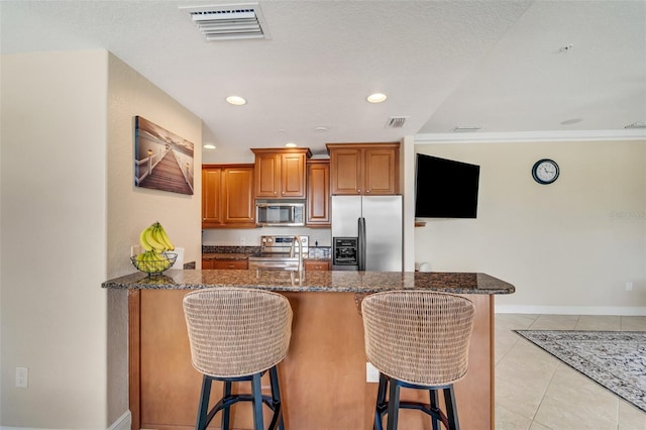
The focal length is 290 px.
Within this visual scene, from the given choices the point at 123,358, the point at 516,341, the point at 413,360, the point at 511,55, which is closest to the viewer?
the point at 413,360

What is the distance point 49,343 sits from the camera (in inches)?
66.4

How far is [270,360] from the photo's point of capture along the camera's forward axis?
1.39 m

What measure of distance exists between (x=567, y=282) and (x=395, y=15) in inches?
179

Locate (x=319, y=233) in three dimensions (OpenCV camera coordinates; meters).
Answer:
(-0.06, 0.30, 4.66)

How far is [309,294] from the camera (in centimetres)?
175

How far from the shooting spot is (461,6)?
136 centimetres

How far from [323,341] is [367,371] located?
311 mm

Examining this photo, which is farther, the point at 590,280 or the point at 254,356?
the point at 590,280

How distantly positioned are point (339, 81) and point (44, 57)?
5.91 feet

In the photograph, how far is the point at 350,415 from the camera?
68.1 inches

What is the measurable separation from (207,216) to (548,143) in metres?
5.18

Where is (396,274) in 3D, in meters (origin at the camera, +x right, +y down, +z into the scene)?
(0.49, 0.39, 1.95)

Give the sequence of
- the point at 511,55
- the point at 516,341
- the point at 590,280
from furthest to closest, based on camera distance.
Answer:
the point at 590,280, the point at 516,341, the point at 511,55

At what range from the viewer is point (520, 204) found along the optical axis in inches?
165

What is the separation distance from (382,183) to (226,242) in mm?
2787

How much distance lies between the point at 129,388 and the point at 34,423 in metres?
0.51

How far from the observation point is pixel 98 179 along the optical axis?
5.55 feet

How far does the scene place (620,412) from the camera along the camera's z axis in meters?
2.04

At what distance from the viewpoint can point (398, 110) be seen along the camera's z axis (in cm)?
264

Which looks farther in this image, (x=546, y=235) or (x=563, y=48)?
(x=546, y=235)

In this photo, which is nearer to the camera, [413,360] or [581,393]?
[413,360]

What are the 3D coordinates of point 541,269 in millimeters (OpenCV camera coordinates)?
(3100, 766, 4160)
